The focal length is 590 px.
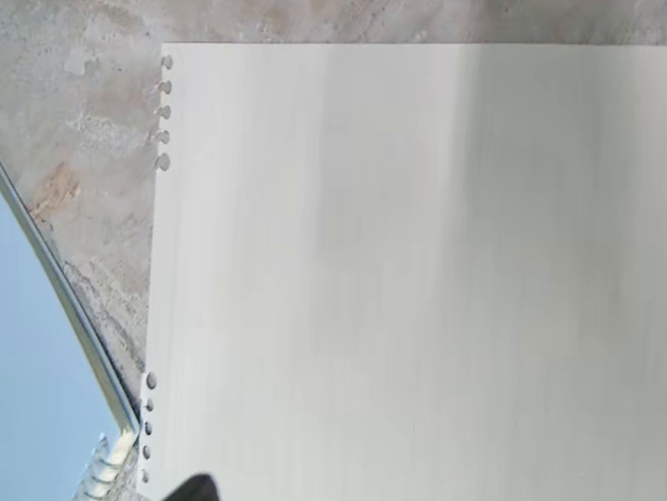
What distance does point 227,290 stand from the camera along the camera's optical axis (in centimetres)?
25.2

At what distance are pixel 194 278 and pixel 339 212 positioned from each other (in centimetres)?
8.1

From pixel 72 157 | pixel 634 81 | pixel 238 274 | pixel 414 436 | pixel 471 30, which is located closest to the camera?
pixel 634 81

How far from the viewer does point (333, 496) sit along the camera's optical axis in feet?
0.728

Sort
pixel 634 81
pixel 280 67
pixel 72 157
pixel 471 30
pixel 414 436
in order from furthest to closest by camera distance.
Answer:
1. pixel 72 157
2. pixel 280 67
3. pixel 414 436
4. pixel 471 30
5. pixel 634 81

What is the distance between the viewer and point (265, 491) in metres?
0.245

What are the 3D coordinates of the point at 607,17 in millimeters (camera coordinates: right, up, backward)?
(73, 58, -142)

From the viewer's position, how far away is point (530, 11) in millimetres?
157

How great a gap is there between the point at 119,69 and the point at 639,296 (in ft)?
0.795

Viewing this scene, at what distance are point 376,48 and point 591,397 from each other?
0.122m

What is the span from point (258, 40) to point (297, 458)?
0.469 feet

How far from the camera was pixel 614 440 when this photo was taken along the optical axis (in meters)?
0.151

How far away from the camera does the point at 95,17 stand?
30.3 centimetres

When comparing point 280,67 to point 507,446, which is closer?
point 507,446

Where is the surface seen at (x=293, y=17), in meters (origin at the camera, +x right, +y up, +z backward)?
(-0.013, 0.079, -0.220)

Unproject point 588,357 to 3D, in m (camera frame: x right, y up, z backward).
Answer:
(0.069, -0.028, -0.154)

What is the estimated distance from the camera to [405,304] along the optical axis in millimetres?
195

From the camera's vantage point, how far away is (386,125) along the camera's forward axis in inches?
7.69

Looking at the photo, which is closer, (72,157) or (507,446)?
(507,446)

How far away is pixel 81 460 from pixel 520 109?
257mm

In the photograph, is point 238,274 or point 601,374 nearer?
point 601,374

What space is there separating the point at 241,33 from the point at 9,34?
174mm

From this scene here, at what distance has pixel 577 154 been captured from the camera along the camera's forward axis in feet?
0.496
